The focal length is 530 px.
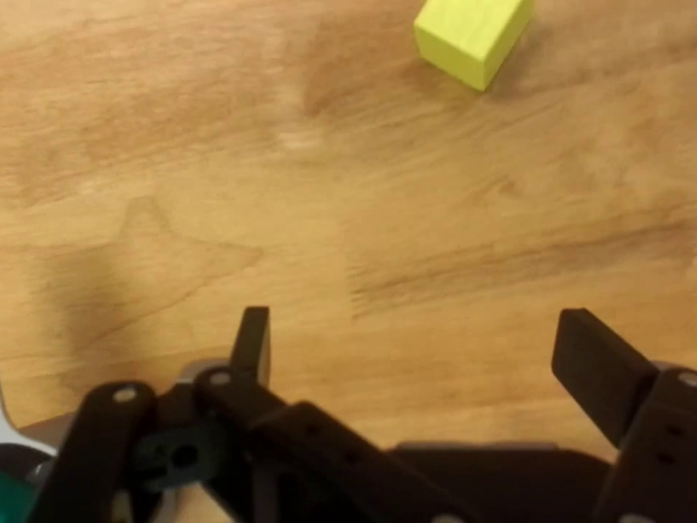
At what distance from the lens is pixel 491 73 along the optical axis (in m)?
0.207

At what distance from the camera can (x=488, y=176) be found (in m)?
0.217

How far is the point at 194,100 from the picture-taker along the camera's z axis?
0.227 meters

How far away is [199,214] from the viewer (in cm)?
22.8

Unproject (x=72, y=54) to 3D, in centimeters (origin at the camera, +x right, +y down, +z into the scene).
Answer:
(-12.4, -9.3, 23.2)

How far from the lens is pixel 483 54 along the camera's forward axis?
0.615 feet

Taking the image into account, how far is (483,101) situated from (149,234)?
15.1 centimetres

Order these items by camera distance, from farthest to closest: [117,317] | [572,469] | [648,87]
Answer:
[117,317]
[648,87]
[572,469]

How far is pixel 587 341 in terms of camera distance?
0.146 meters

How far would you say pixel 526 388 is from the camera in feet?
0.715

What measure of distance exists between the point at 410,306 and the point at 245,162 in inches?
3.64

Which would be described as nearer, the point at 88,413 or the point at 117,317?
the point at 88,413

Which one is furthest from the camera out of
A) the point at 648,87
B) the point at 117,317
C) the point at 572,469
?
the point at 117,317

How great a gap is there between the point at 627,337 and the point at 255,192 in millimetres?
159

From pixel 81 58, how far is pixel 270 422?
21.2cm

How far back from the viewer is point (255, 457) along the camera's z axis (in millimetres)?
94

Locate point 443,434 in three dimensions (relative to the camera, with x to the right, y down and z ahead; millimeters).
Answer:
(39, 71, 221)

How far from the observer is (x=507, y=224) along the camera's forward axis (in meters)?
0.217

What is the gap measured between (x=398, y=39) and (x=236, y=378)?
16.2 centimetres

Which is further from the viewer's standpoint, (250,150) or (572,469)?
(250,150)

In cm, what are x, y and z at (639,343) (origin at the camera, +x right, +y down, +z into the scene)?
(11.1, 3.2, 21.4)

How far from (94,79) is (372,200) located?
0.136m

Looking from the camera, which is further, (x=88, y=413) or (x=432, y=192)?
(x=432, y=192)
